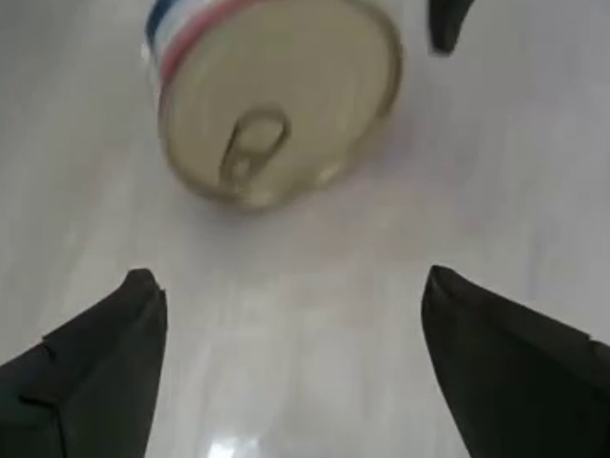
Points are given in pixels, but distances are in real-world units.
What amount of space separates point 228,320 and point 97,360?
0.131 m

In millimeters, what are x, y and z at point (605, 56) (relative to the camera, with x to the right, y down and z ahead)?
(125, -72, 239)

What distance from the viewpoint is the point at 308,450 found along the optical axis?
0.175 m

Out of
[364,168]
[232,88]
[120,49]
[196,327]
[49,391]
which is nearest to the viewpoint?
[49,391]

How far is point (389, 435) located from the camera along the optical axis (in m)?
0.176

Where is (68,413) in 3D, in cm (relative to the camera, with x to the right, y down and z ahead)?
(-2.7, 2.1, 6.0)

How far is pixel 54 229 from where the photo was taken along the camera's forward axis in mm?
222

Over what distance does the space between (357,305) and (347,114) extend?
68mm

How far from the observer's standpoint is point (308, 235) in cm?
21.1

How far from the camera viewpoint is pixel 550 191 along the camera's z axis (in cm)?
21.2

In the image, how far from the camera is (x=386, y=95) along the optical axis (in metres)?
0.200

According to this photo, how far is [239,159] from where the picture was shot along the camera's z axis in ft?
0.636

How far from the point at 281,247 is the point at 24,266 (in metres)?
0.107

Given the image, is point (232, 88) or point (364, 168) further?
point (364, 168)

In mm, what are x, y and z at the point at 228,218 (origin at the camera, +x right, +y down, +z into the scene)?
(-31, -4, 218)

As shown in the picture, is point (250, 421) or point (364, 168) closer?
point (250, 421)

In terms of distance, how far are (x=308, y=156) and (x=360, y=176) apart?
0.086ft

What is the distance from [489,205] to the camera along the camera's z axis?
211 mm

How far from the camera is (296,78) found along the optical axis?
0.178 metres

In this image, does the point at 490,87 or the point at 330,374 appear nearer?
the point at 330,374

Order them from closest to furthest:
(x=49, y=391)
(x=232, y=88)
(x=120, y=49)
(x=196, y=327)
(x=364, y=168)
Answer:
(x=49, y=391) → (x=232, y=88) → (x=196, y=327) → (x=364, y=168) → (x=120, y=49)

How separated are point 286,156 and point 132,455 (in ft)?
0.445

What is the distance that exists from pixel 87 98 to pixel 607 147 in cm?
22.6
